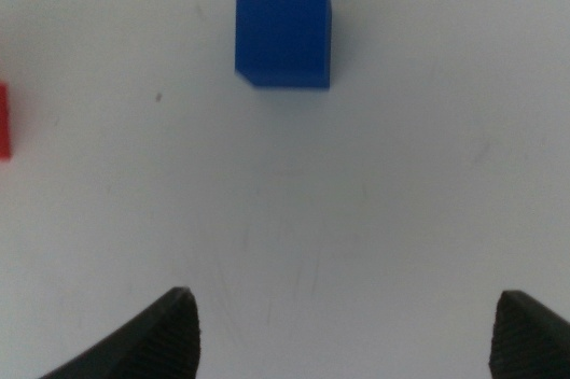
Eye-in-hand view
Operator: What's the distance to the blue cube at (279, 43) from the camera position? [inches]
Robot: approximately 10.0 in
